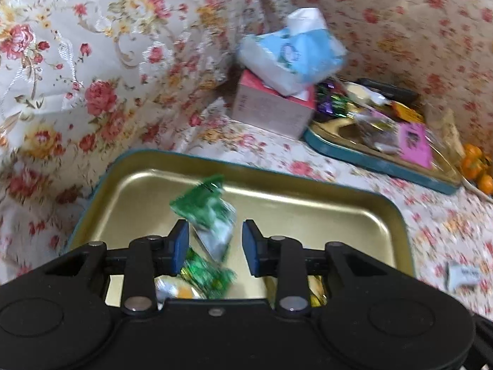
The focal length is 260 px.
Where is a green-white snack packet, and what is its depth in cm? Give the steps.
Pixel: (211, 217)
Opposite edges: (193, 187), (229, 241)
Size in pixels = √((229 − 193)² + (241 − 187)²) = 65 px
Actual size ≈ 5.6 cm
Depth = focal length × actual size / size in pixels = 260 × 5.6 / 65 = 22.4 cm
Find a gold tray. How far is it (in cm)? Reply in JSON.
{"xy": [129, 207], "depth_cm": 24.6}
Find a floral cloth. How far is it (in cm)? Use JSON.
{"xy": [73, 50], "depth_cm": 15.0}
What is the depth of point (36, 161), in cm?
14.3
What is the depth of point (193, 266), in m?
0.20
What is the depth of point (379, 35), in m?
0.34
